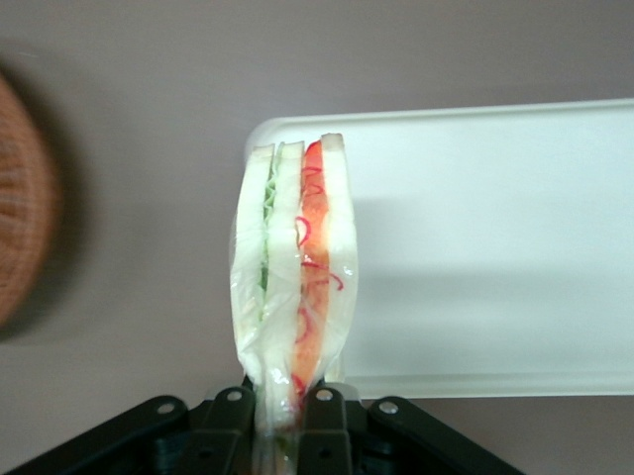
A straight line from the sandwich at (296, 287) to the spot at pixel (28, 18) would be 0.401 m long.
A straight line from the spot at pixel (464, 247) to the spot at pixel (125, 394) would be 0.370 m long.
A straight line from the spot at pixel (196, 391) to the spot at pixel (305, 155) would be 0.306 m long.
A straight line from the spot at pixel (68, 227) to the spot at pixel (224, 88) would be 0.203 m long.
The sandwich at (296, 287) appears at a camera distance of 0.139 m.
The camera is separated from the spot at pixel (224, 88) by 0.351 m.
